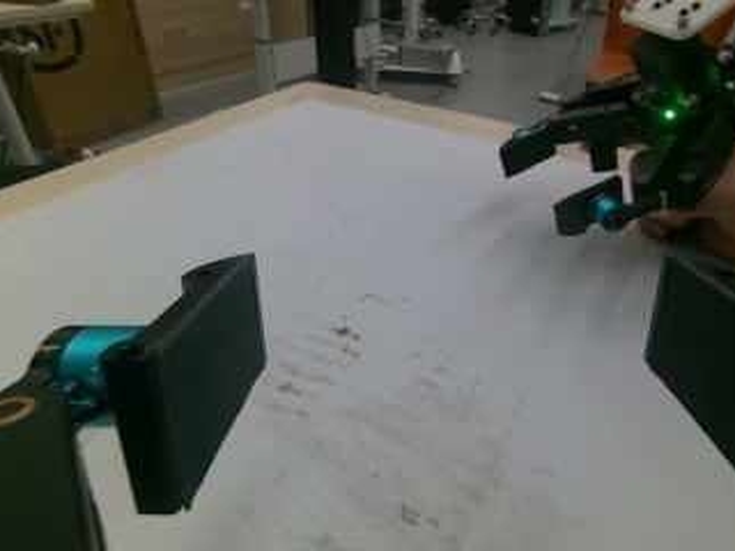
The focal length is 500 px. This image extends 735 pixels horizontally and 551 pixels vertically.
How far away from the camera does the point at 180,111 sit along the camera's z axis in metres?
2.476

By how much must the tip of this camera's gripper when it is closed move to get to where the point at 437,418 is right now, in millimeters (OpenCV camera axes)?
(12, 57, 110)

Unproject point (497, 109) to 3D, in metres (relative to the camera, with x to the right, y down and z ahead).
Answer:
(0.675, -0.861, 2.525)

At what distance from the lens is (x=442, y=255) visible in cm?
32.9

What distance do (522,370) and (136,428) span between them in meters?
0.208

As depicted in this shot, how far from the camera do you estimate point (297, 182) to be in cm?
41.3

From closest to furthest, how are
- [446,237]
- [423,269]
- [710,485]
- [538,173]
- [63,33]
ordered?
[710,485] → [423,269] → [446,237] → [538,173] → [63,33]

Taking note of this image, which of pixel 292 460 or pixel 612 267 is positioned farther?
pixel 612 267

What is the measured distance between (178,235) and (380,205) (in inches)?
5.64

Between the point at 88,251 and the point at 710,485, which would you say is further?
the point at 88,251

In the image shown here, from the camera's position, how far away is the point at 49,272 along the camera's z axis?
312 mm

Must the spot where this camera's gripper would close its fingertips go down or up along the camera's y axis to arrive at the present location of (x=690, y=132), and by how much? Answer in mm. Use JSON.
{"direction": "up", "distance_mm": 87}

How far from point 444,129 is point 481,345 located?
0.319 metres

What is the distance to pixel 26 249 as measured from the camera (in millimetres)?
333

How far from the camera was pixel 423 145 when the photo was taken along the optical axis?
0.480m

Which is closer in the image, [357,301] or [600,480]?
[600,480]

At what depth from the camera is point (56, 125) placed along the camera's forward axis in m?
1.984

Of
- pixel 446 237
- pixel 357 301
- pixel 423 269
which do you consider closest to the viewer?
pixel 357 301

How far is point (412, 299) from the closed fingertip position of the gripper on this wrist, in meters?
0.180

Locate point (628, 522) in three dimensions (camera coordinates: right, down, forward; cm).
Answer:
(10.0, 9.5, 18.2)

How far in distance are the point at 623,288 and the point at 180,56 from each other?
9.279ft

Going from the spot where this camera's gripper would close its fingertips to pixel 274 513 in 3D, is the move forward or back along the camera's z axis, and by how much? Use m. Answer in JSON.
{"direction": "forward", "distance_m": 0.078}

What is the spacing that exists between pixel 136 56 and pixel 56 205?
2.171 meters

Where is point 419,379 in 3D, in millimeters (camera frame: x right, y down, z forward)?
(26, 51, 242)

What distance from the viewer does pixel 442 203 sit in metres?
0.387

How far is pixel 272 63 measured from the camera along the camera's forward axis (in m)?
2.063

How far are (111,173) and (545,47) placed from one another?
401.4 centimetres
